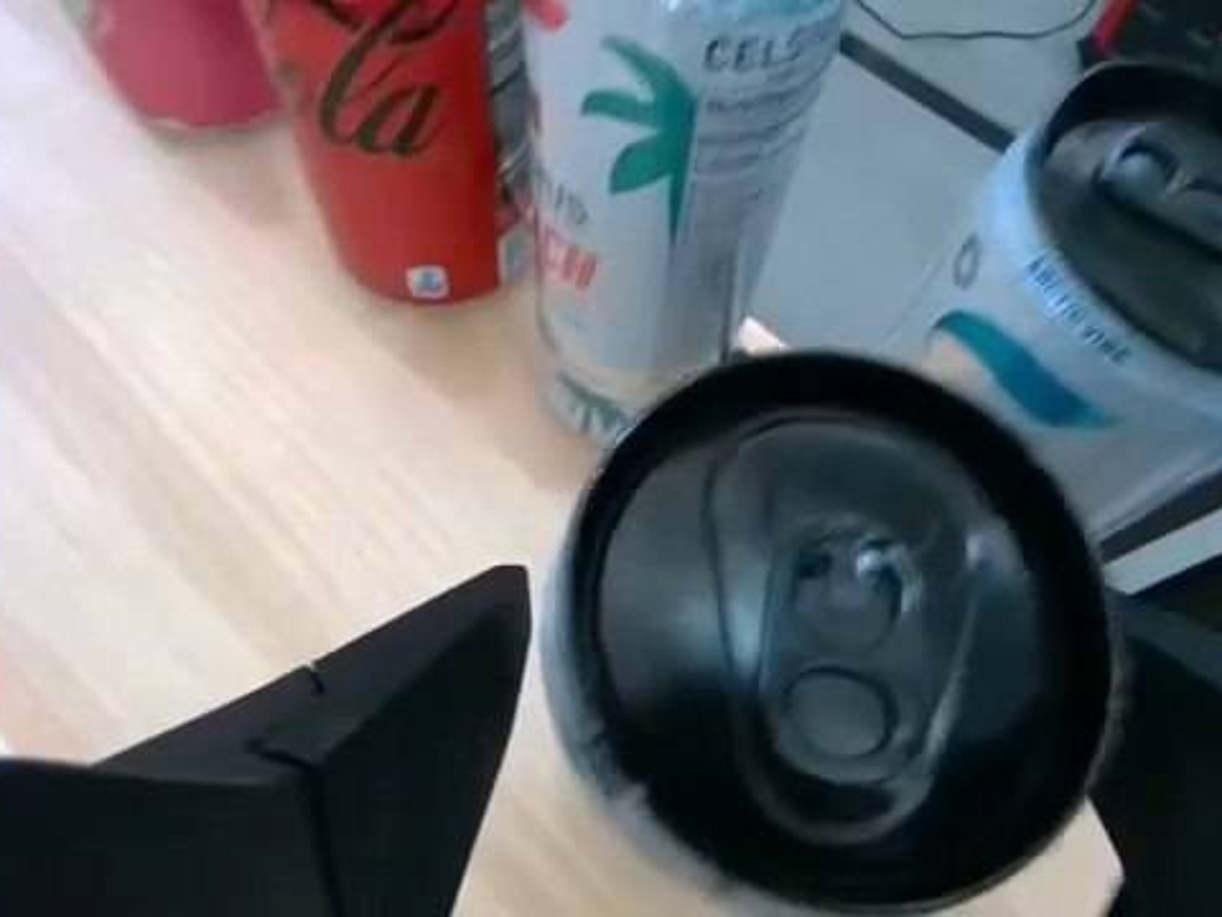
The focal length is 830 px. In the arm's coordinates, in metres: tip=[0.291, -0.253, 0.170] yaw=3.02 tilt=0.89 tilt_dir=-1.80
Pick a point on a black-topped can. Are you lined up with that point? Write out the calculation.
Black-topped can: pixel (831, 607)
Spot straight below the gripper: (786, 603)
Error right in the picture ≈ -0.002 m
Error up in the picture ≈ -0.010 m
Picture right, in the arm's axes = (cos(yaw), sin(yaw)) = (cos(3.02), sin(3.02)) = (-0.993, 0.121)
Picture up, in the arm's axes = (-sin(yaw), cos(yaw)) = (-0.121, -0.993)
Move = error right × picture right + error up × picture up = -0.002 × (-0.993, 0.121) + (-0.010) × (-0.121, -0.993) = (0.003, 0.010) m
Goal = tip + move = (0.291, -0.253) + (0.003, 0.010) = (0.294, -0.243) m
Length of the move = √(0.003² + 0.010²) = 0.010 m
Lined up (within 0.02 m)? 0.010 < 0.02, so yes
